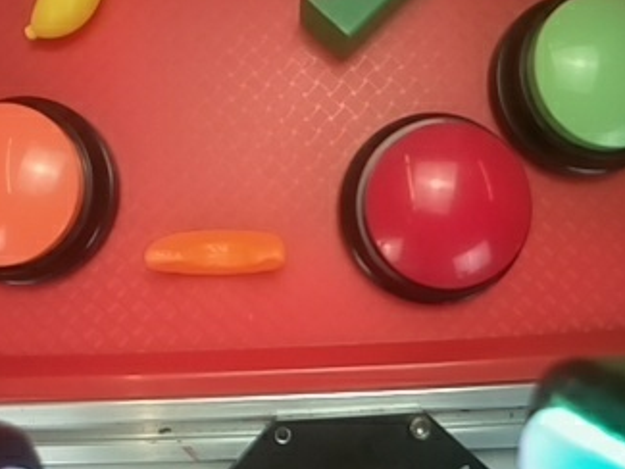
From the viewpoint of this photo, point <512, 160> is 28 cm away.
In camera coordinates, point <200, 41> has a depth of 30 cm.
Point <493, 22> lies at roughly 31 cm from the camera.
